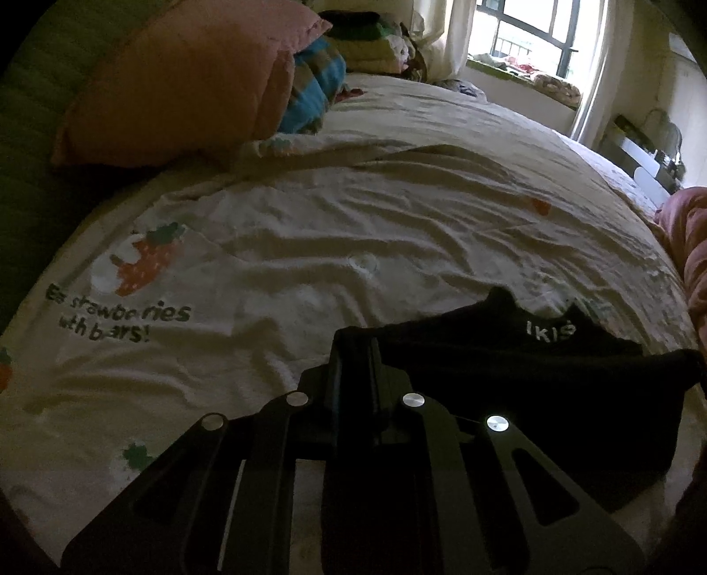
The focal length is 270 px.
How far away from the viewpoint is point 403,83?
3.299 ft

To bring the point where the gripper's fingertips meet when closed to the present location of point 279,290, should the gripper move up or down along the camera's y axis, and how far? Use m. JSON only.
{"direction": "up", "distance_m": 0.028}

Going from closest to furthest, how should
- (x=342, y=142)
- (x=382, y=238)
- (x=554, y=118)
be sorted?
(x=382, y=238) → (x=342, y=142) → (x=554, y=118)

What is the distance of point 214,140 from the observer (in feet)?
1.078

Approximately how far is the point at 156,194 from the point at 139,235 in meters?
0.075

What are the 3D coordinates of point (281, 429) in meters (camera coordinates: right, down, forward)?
(-0.020, 0.040, 0.066)

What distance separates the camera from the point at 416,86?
0.982 metres

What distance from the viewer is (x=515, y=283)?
0.274 m

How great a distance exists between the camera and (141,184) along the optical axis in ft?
1.018

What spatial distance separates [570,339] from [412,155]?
1.126ft

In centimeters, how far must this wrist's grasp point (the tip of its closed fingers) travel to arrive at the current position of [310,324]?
9.7

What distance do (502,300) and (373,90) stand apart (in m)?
0.936

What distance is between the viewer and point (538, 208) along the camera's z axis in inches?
14.43

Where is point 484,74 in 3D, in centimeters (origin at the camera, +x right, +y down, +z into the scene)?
(114.3, -180.4, 163.2)

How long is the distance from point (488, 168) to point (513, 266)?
0.227 metres

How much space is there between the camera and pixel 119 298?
0.705ft

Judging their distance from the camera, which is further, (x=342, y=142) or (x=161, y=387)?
(x=342, y=142)

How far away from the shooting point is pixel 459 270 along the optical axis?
0.275m

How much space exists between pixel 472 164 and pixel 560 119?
2.521 meters

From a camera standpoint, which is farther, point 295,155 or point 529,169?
point 529,169

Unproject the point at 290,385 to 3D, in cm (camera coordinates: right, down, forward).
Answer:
(-4.6, 7.6, 18.8)

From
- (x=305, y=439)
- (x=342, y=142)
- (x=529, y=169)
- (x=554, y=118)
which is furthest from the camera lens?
(x=554, y=118)

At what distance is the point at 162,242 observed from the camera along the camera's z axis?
0.876ft

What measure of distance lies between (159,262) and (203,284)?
0.079m

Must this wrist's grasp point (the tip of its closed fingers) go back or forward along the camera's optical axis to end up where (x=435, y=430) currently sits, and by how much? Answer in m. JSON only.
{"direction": "back", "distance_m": 0.066}

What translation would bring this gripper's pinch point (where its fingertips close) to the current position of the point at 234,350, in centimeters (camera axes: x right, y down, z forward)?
(-9.3, 2.0, 6.7)
